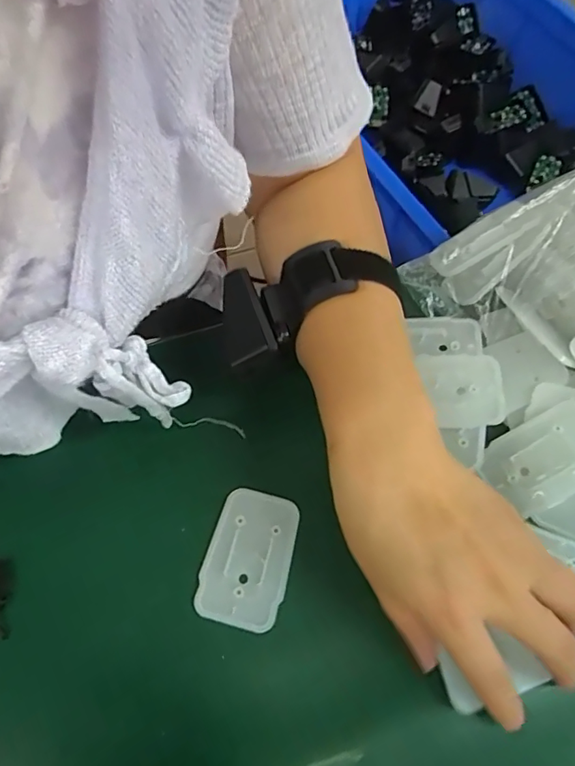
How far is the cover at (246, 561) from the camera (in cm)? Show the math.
Edges: (268, 494), (229, 626)
True span ≈ 7.5 cm
Span in the image = √((268 − 229)² + (626 − 494)²) = 138 px
Focal length ≈ 500 px
Distance from the camera = focal length × true span ÷ span in the image = 500 × 7.5 ÷ 138 = 27.2 cm
